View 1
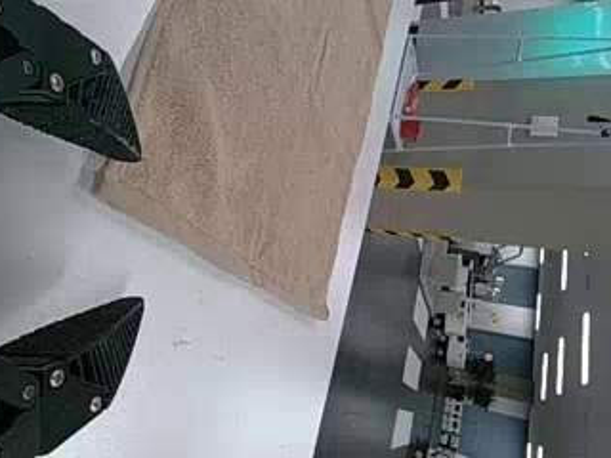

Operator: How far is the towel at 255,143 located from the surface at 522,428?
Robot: Approx. 52 feet.
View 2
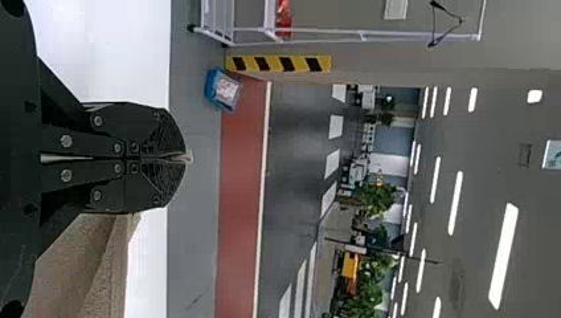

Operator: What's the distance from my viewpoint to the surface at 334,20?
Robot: Approx. 6 feet.
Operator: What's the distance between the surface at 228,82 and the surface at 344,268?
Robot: Approx. 28 feet.
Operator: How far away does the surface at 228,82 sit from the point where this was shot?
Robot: Approx. 7 feet.
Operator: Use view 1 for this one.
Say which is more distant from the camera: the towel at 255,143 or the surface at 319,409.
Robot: The surface at 319,409.
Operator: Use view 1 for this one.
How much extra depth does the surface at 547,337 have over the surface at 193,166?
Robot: Approx. 36 feet.
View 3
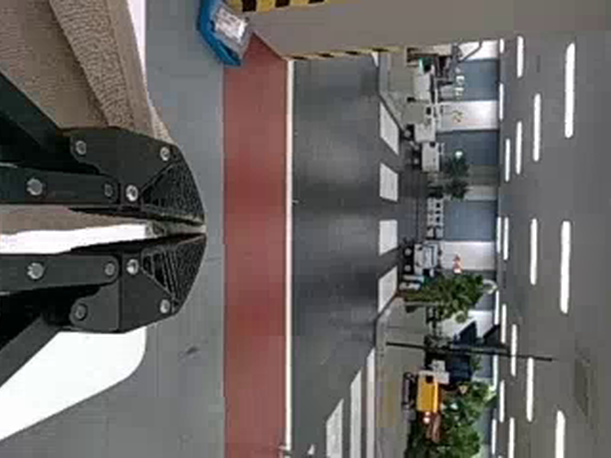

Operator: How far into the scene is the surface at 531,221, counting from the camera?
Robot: Approx. 27 feet.
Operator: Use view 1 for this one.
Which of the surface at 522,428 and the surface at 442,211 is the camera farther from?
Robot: The surface at 522,428.
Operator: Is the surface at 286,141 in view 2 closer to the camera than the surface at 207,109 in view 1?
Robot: Nope.
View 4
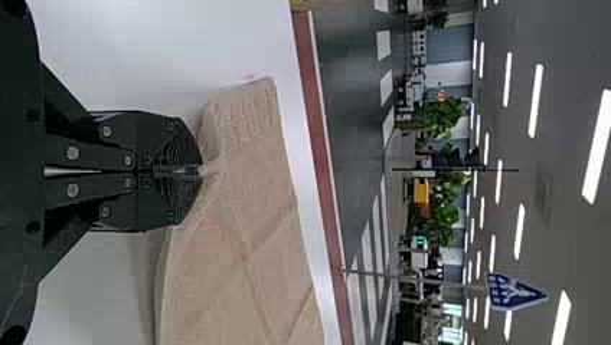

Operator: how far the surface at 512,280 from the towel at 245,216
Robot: Approx. 12 feet.
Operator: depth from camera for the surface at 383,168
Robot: Approx. 22 feet.
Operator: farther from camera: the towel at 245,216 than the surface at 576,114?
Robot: Nope.
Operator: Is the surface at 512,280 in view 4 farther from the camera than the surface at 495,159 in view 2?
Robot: Nope.
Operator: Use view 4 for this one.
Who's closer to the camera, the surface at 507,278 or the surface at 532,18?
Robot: The surface at 507,278.
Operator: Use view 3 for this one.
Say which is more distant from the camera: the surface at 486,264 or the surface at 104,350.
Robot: The surface at 486,264.
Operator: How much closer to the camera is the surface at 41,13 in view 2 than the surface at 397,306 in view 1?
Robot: 16 feet.
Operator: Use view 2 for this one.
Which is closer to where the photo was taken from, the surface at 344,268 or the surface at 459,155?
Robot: The surface at 459,155.
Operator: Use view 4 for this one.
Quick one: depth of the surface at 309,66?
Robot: Approx. 9 feet.
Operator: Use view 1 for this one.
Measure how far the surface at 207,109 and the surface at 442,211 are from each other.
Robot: Approx. 8 feet.
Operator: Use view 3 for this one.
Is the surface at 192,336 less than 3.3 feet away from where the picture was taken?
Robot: Nope.
